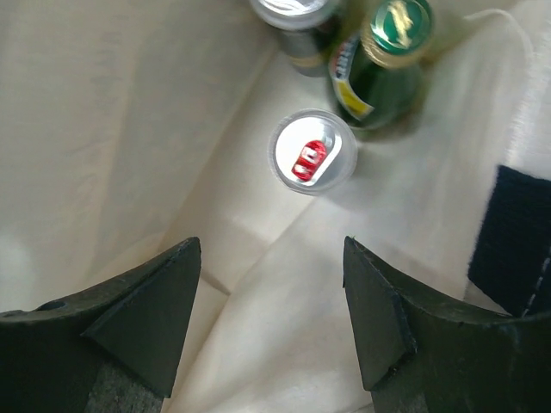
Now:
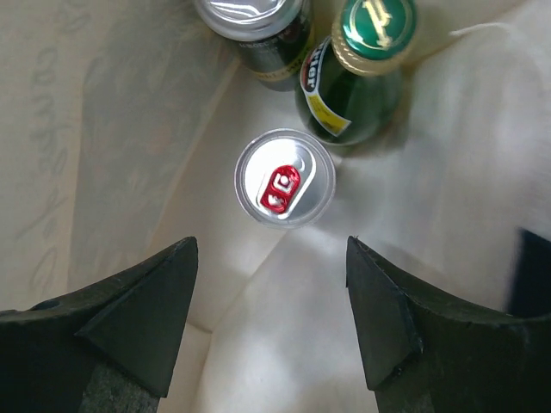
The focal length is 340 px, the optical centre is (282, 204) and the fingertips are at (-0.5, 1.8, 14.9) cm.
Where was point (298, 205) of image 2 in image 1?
[323, 175]
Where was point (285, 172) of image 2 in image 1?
[313, 146]
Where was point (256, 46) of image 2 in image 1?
[294, 35]
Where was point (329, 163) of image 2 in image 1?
[352, 142]
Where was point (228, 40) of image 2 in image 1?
[271, 27]
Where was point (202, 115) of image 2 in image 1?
[238, 92]
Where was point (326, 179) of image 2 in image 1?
[349, 155]
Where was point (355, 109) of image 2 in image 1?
[378, 97]
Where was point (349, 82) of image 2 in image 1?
[374, 73]
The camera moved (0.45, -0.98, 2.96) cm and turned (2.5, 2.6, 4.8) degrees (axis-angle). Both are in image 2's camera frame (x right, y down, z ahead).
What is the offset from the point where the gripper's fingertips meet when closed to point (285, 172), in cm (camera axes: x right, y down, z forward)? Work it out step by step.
Same point in image 1: (313, 146)
Lens distortion: small, but the point shifts too little to triangulate reliably
Estimated depth ≈ 17.2 cm
Right of the camera = (x - centre x) × depth / focal length = (285 - 282) × 17.2 / 340 = 0.2 cm
Down from the camera = (y - centre y) × depth / focal length = (172 - 204) × 17.2 / 340 = -1.6 cm
Offset = (right, down, depth) - fingertips = (0.2, -1.6, 17.2) - (-0.5, 1.8, 14.9) = (0.7, -3.4, 2.3) cm
Between the fingers? no
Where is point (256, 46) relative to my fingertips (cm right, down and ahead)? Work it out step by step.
Same point in image 1: (294, 35)
Lens distortion: small
With the camera's turn undone = (294, 35) rotated by (-2.5, -2.6, -4.8) degrees = (265, 53)
Parallax in x = 265 - 256 = 9 px, too small to triangulate
Estimated depth ≈ 17.0 cm
Right of the camera = (x - centre x) × depth / focal length = (256 - 282) × 17.0 / 340 = -1.3 cm
Down from the camera = (y - centre y) × depth / focal length = (46 - 204) × 17.0 / 340 = -7.9 cm
Offset = (right, down, depth) - fingertips = (-1.3, -7.9, 17.0) - (-0.5, 1.8, 14.9) = (-0.8, -9.7, 2.1) cm
Between the fingers? no
